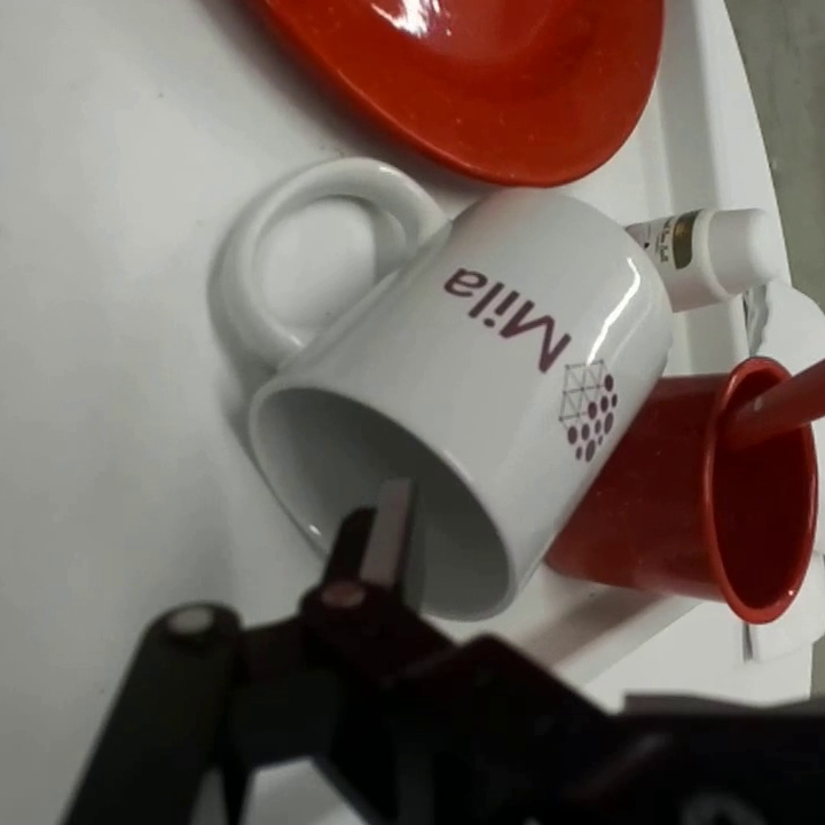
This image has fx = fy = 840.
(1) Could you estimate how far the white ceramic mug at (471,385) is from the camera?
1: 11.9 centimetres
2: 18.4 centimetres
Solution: 2
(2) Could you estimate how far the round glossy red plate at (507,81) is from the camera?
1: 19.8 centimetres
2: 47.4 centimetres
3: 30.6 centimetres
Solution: 3
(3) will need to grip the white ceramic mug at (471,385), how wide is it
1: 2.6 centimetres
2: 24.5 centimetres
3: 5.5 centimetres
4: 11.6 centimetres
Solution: 4
